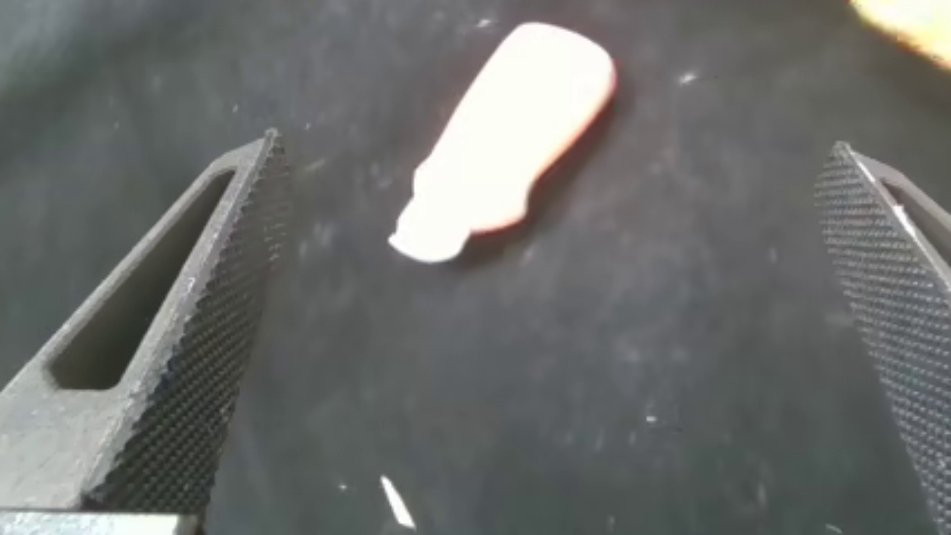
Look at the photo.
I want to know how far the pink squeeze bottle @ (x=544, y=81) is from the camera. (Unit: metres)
0.316
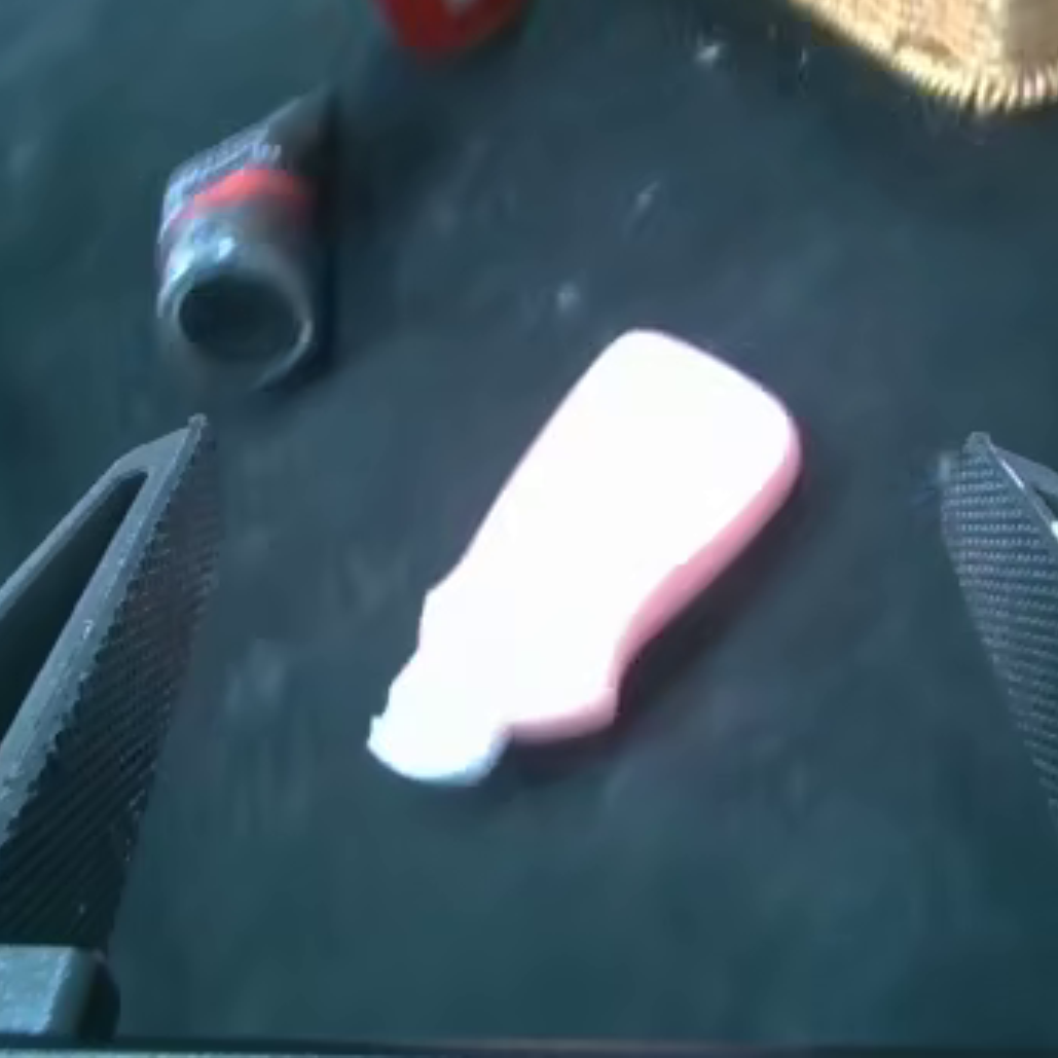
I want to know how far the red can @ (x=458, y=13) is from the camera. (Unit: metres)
0.341
